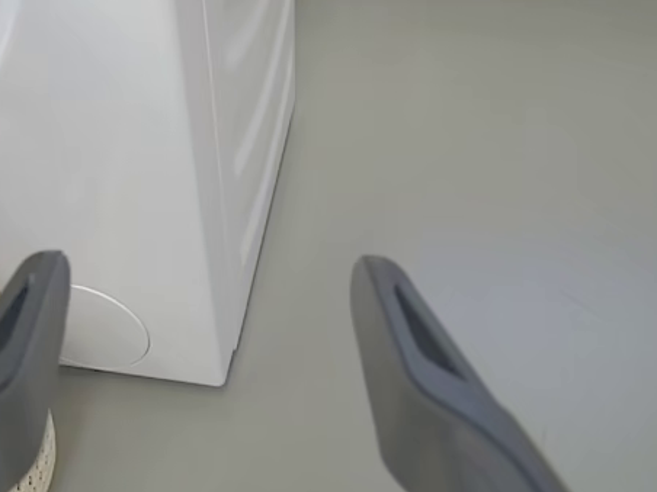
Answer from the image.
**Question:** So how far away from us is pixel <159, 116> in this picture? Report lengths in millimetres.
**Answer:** 368 mm

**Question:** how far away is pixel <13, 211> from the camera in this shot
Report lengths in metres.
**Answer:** 0.435 m

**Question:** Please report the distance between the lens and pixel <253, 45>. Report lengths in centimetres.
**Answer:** 52.3 cm

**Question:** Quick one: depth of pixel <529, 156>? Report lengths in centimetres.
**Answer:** 79.7 cm

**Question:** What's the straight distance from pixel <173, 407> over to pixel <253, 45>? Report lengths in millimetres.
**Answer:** 288 mm

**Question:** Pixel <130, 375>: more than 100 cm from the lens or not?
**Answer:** no

